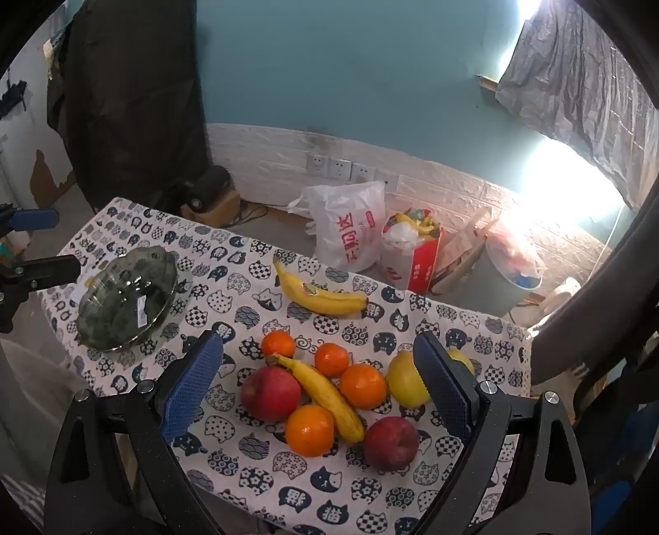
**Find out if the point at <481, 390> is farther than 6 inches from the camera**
no

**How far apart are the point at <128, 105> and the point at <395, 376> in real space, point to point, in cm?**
103.0

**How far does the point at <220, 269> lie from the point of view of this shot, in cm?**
43.2

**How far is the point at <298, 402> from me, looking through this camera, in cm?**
28.3

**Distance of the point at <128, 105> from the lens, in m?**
0.536

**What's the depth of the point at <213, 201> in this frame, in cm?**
101.4

